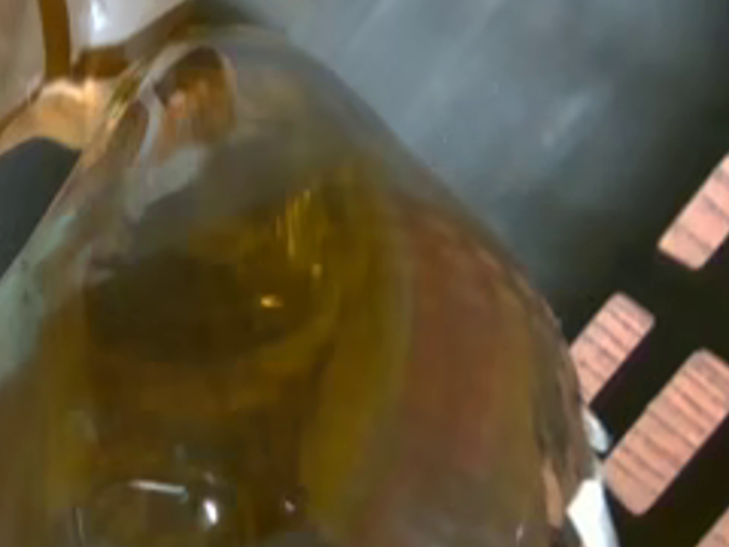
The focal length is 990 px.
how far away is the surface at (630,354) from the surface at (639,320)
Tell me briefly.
0.006 m or so.
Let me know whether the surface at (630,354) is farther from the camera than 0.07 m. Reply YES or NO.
YES
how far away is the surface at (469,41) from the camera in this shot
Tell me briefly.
Maybe 0.179 m.
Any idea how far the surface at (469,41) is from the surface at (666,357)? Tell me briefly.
~0.064 m
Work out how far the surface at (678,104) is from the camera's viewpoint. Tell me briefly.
Roughly 0.185 m.
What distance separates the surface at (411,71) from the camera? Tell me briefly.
About 0.179 m.
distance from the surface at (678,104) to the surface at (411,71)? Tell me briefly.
It comes to 0.049 m.
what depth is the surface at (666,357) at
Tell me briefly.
Roughly 0.165 m.
